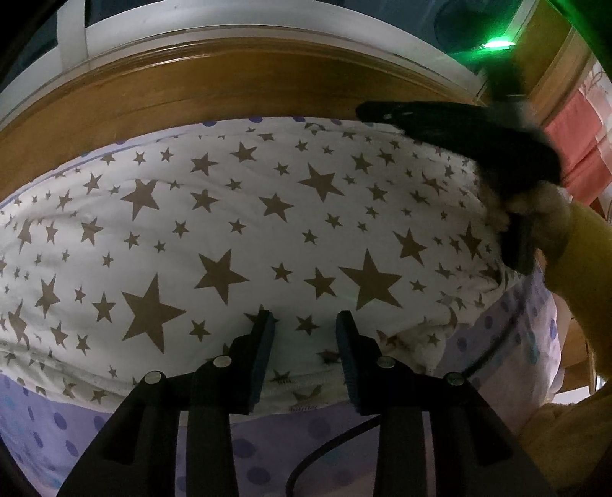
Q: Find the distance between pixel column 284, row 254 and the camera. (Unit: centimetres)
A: about 14.0 centimetres
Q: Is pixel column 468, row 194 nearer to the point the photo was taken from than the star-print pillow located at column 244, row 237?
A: no
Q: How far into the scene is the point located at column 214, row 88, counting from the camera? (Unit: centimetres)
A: about 15.9 centimetres
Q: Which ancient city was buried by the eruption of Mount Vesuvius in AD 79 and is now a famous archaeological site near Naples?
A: The city was Pompeii.
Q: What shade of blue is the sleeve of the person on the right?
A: The sleeve isn't blue; it is a mustard yellow.
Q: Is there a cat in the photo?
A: No, there isn't.
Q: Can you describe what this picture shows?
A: A gripper's black jaws face a white cloth item printed with brown stars, lying on purple spotted fabric, while a person in yellow on the right holds a black device with a glowing green light.
